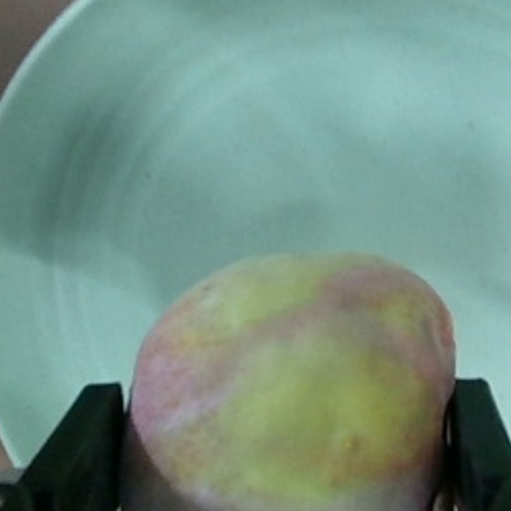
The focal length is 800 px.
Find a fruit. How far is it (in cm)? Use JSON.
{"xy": [282, 468], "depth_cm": 12.4}
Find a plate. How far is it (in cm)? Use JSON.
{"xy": [423, 83], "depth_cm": 20.2}
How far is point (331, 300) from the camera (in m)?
0.141
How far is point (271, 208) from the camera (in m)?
0.218
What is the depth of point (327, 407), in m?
0.129
